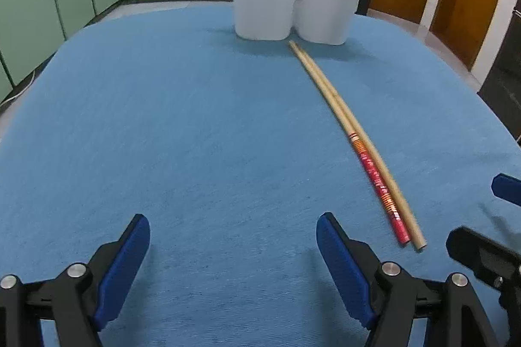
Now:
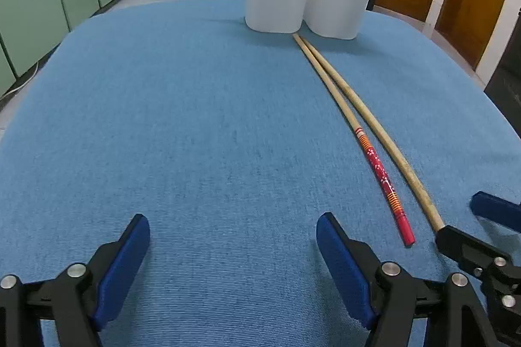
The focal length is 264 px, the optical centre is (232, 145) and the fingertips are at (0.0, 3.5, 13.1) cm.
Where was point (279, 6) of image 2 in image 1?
[267, 14]
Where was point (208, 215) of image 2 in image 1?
[199, 220]
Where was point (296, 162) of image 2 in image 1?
[290, 166]
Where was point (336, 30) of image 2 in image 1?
[325, 35]
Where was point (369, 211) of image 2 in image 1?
[364, 213]
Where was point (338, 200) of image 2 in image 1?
[333, 203]
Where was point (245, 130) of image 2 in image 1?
[237, 137]
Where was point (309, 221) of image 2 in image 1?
[303, 224]
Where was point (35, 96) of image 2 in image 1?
[31, 104]
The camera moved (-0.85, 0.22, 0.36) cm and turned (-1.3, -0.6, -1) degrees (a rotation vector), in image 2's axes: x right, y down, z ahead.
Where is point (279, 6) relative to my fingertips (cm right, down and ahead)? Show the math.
In image 1: (267, 14)
Lens distortion: too large to triangulate
Depth by eye ~ 24.3 cm
Right of the camera ~ 4.9 cm
Down from the camera ~ -14.4 cm
From the fingertips = (right, down, depth) - fingertips = (4.9, -14.4, 24.3) - (0.0, 3.5, 13.1) = (4.9, -17.9, 11.2) cm
Would closing now pinch that exact spot? no
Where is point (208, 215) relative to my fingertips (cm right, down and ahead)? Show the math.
In image 1: (199, 220)
Lens distortion: small
Corrected for the turn = (199, 220) rotated by (1.3, 0.6, 1) degrees = (201, 213)
Shift in x = 201 - 208 = -7 px, too small to triangulate
Depth by eye ~ 13.0 cm
Right of the camera ~ -1.2 cm
Down from the camera ~ 3.6 cm
From the fingertips = (right, down, depth) - fingertips = (-1.2, 3.6, 13.0) - (0.0, 3.5, 13.1) = (-1.2, 0.1, -0.1) cm
Would closing now pinch that exact spot? yes
